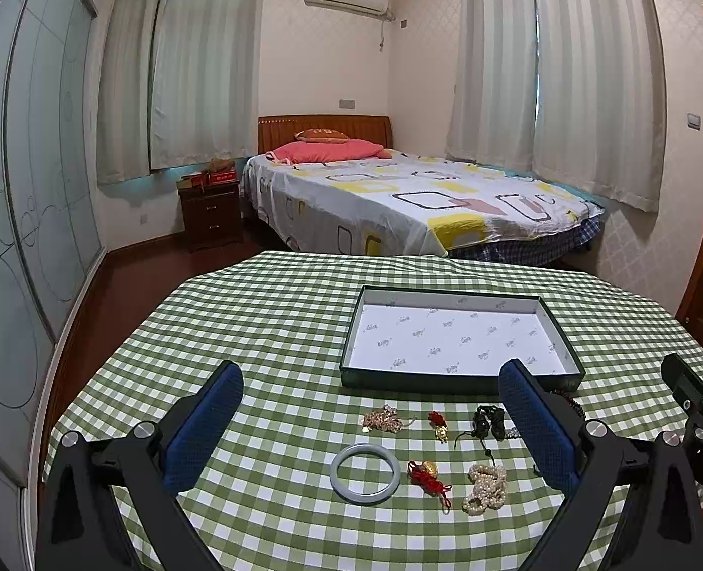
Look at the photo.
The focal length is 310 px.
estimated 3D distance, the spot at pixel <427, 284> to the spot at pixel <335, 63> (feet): 8.9
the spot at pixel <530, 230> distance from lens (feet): 3.2
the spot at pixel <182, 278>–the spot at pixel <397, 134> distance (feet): 7.7
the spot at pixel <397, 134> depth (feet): 9.2
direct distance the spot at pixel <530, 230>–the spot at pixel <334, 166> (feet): 4.3
